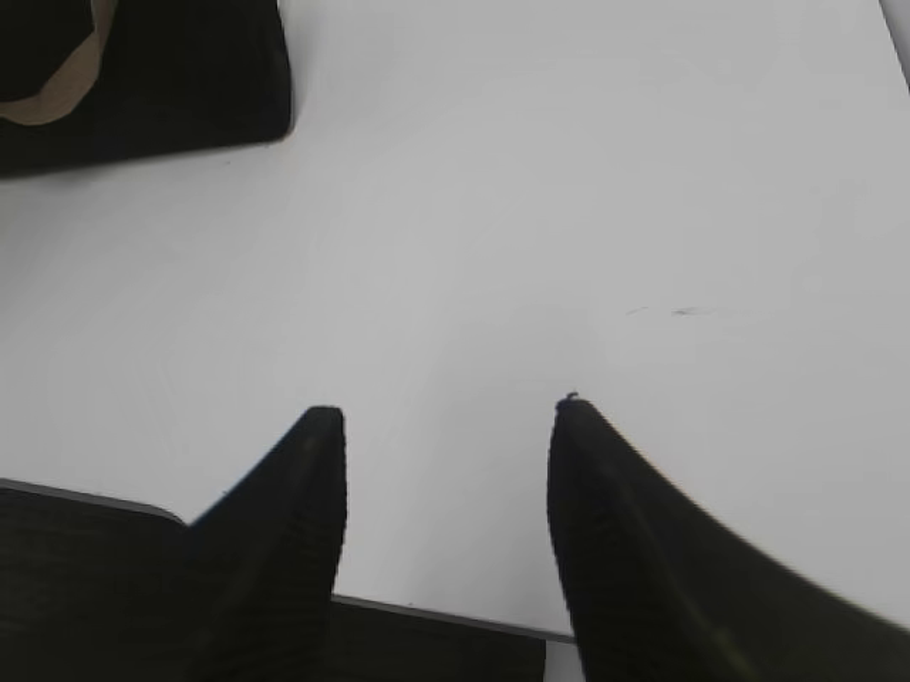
With respect to the fingers, the bag at [157, 71] is located on the left.
The gripper's remaining advance to be level with the bag at [157, 71] is 29.5cm.
